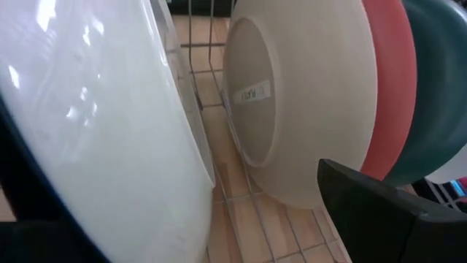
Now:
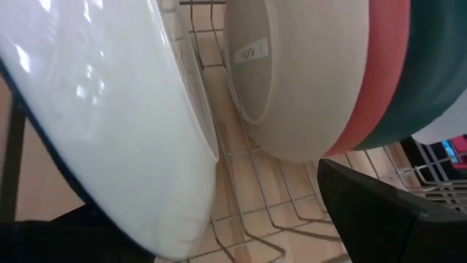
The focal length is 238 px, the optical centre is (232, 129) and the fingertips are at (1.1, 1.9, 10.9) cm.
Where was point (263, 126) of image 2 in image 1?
[267, 169]
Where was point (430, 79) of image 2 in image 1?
[439, 121]
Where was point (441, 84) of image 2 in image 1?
[450, 125]
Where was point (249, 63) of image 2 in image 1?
[250, 105]
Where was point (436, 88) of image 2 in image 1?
[446, 129]
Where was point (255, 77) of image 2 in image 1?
[257, 118]
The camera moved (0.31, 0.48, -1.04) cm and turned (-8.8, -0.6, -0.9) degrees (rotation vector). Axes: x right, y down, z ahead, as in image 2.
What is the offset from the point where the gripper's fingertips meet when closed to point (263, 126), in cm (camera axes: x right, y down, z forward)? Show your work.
In image 1: (267, 169)
Lens distortion: small
With the camera's turn undone = (267, 169) rotated by (8.8, 0.6, 0.9) degrees = (269, 133)
Shift in y = 133 - 126 = 7 px, too small to triangulate
Estimated depth ≈ 18.9 cm
Right of the camera = (x - centre x) · depth / focal length = (263 - 232) · 18.9 / 238 = 2.5 cm
Down from the camera = (y - centre y) · depth / focal length = (126 - 129) · 18.9 / 238 = -0.2 cm
Offset = (right, down, depth) - fingertips = (2.5, -0.2, 18.9) - (1.1, 1.9, 10.9) = (1.4, -2.1, 8.0) cm
Between the fingers? no
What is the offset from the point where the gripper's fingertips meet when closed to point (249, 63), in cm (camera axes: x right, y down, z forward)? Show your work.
In image 1: (250, 105)
Lens distortion: small
With the camera's turn undone = (250, 105) rotated by (8.8, 0.6, 0.9) degrees = (254, 67)
Shift in x = 254 - 249 = 5 px, too small to triangulate
Estimated depth ≈ 19.2 cm
Right of the camera = (x - centre x) · depth / focal length = (249 - 232) · 19.2 / 238 = 1.4 cm
Down from the camera = (y - centre y) · depth / focal length = (63 - 129) · 19.2 / 238 = -5.3 cm
Offset = (right, down, depth) - fingertips = (1.4, -5.3, 19.2) - (1.1, 1.9, 10.9) = (0.3, -7.2, 8.3) cm
Between the fingers? no
